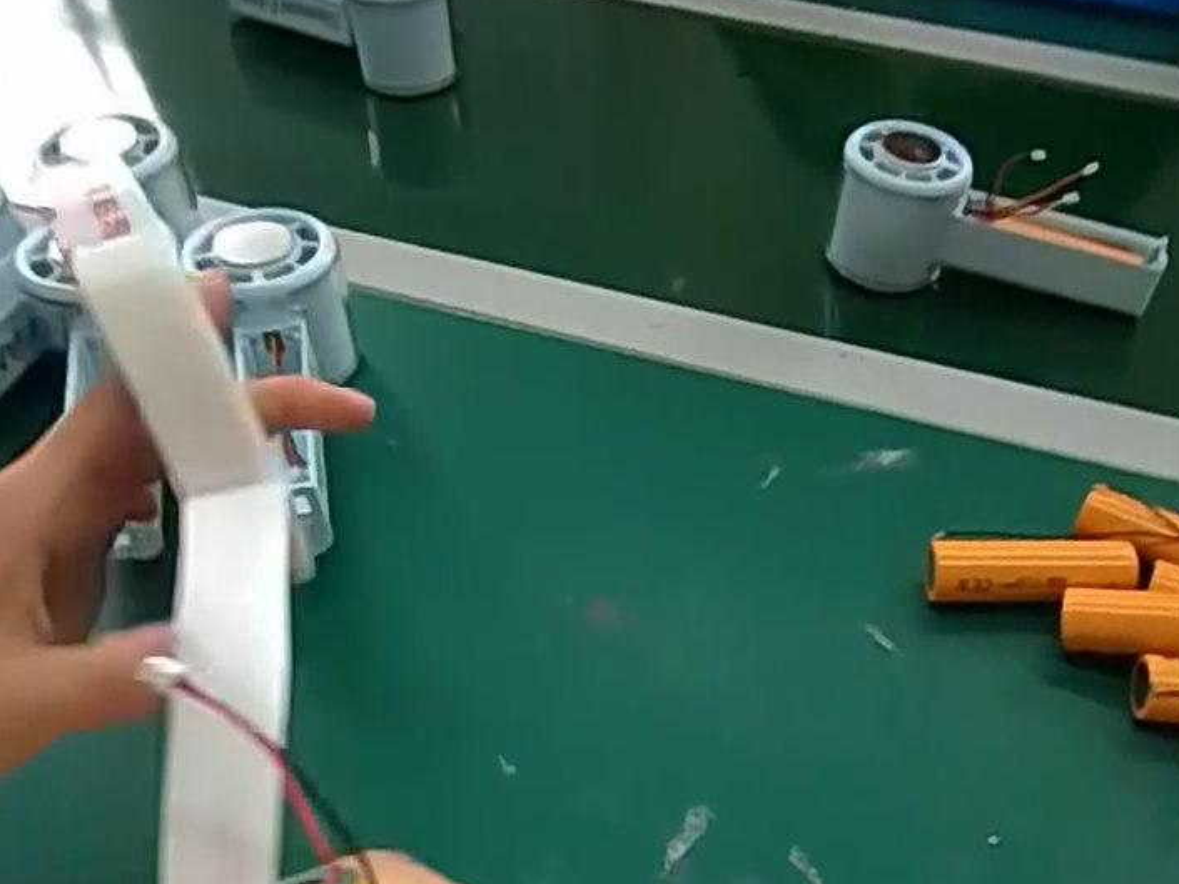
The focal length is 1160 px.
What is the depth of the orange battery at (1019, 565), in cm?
41.2
